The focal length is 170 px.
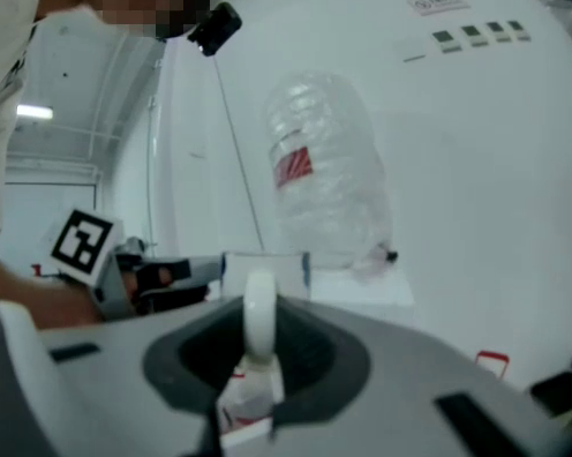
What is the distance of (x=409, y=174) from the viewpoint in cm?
41.9

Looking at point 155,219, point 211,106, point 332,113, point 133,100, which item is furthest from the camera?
point 133,100

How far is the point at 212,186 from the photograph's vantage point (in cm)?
76.7

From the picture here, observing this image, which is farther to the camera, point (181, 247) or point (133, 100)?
point (133, 100)

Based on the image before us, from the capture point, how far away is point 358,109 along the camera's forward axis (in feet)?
1.014

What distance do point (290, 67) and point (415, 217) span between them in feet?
2.304

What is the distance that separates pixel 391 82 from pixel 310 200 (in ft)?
1.603

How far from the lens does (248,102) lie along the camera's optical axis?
0.640 meters

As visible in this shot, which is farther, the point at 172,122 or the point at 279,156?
the point at 172,122

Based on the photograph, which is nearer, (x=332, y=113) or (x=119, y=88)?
(x=332, y=113)

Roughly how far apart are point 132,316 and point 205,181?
30.59 inches

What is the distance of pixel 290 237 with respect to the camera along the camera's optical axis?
39.2cm

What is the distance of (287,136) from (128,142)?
284.8 cm

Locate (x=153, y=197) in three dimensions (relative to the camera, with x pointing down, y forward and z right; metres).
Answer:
(-0.116, 0.563, -0.525)

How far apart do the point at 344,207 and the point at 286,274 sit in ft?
0.719

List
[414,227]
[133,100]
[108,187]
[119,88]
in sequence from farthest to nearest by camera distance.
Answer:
[108,187]
[133,100]
[119,88]
[414,227]

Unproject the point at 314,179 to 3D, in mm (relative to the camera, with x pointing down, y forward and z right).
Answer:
(-88, 309, 53)

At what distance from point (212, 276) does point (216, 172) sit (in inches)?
27.96

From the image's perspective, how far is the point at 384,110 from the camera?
1.387 ft

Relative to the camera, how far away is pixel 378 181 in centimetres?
31.9

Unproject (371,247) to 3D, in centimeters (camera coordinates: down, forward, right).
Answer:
(3.6, 30.5, 15.5)

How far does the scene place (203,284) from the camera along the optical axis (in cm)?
16.2

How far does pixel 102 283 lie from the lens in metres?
0.087
